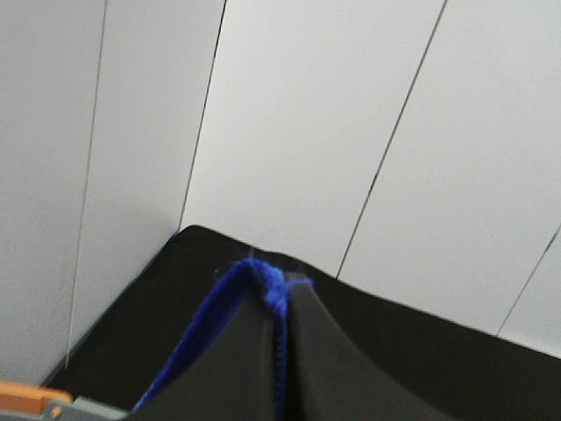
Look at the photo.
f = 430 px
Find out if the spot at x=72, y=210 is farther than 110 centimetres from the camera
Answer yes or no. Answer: No.
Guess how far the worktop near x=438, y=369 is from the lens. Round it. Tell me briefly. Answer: Somewhere near 87 centimetres.
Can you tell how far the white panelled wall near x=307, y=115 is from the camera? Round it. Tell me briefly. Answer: Approximately 90 centimetres.
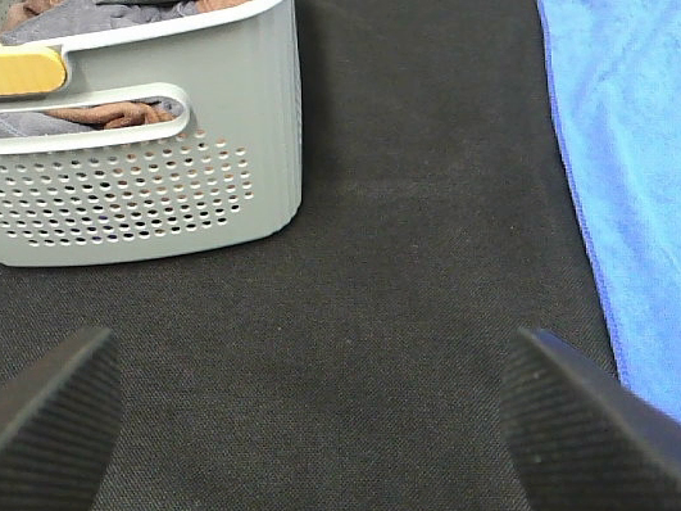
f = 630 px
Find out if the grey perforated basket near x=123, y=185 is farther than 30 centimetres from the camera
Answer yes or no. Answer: Yes.
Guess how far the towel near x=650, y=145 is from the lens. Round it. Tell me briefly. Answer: Somewhere near 50 centimetres.
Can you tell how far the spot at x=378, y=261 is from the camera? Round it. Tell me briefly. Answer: Approximately 44 centimetres.
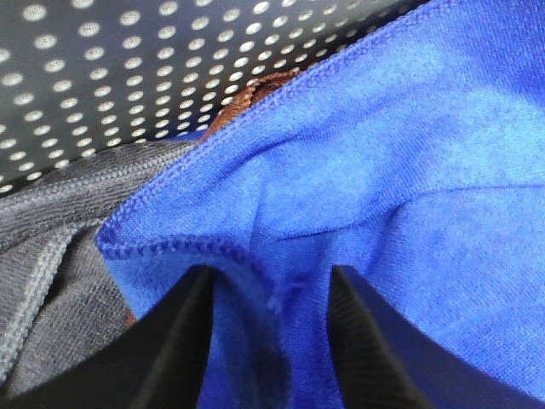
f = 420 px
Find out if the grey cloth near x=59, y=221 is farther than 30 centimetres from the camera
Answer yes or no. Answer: No.
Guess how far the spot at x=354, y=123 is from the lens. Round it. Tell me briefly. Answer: Somewhere near 17 centimetres.
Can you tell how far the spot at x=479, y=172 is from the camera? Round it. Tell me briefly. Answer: Approximately 16 centimetres.
